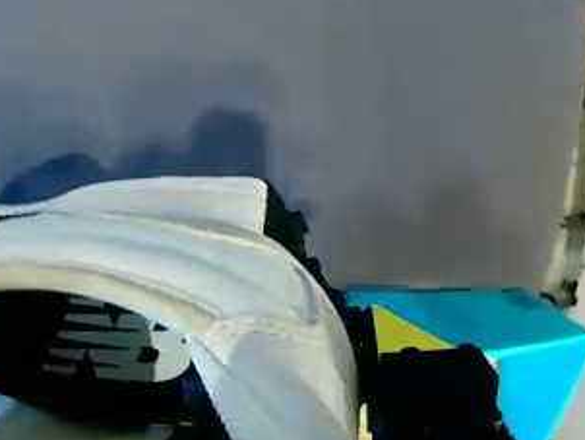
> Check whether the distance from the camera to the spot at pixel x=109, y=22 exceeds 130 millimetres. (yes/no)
yes
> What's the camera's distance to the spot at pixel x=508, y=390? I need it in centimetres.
44.8 centimetres
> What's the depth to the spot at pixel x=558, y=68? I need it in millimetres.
386 millimetres
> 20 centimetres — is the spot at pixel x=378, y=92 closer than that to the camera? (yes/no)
no
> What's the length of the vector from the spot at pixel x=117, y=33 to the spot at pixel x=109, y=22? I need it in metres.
0.014 metres
